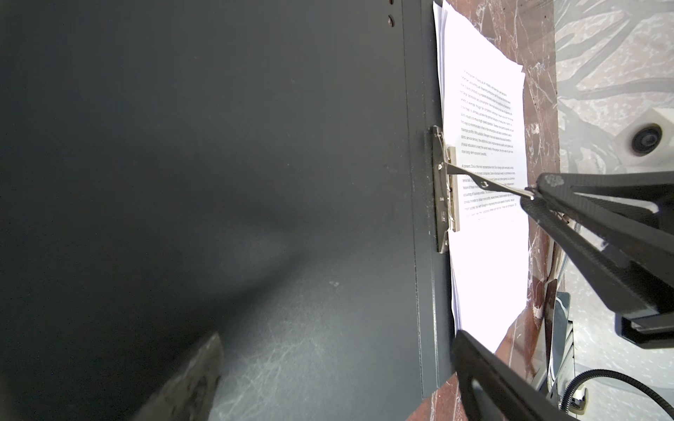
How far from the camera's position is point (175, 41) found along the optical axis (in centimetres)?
9.0

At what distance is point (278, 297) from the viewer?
113 millimetres

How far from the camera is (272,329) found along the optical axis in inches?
4.36

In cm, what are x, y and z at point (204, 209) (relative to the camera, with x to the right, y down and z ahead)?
(-5.3, 0.0, 9.5)

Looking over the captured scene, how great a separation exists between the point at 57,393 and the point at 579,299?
809mm

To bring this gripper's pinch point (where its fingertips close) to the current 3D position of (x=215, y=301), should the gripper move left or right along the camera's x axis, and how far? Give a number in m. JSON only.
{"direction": "left", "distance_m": 0.049}

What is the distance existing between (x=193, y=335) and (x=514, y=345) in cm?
39.3

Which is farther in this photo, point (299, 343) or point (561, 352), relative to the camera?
point (561, 352)

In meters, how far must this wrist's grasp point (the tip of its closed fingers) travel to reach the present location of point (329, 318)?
0.037

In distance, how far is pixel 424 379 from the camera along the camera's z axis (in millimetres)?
184

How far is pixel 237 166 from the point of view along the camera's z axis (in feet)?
0.337

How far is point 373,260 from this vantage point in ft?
0.500

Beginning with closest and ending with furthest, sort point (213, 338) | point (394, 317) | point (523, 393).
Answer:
point (523, 393), point (213, 338), point (394, 317)

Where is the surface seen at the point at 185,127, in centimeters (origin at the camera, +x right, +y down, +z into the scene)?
(-5.8, -3.0, 9.1)

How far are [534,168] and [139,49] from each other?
0.514 metres

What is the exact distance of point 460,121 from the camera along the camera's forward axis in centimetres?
22.3

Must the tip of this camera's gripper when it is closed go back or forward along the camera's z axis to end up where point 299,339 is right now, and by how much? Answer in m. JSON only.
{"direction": "forward", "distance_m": 0.025}

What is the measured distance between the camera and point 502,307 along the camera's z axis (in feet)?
0.933

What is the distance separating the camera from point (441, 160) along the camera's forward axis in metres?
0.196

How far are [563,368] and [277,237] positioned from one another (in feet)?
2.211

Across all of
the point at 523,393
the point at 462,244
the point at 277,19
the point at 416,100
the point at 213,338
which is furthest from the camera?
the point at 462,244

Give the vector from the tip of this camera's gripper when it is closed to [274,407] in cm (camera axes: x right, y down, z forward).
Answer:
(-2.8, 3.6, 1.6)

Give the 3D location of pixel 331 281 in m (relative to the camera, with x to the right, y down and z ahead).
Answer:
(-0.002, 0.037, 0.132)

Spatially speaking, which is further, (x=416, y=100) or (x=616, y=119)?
(x=616, y=119)

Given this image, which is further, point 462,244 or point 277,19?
point 462,244

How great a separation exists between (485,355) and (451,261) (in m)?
0.142

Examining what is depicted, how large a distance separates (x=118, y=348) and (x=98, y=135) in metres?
0.066
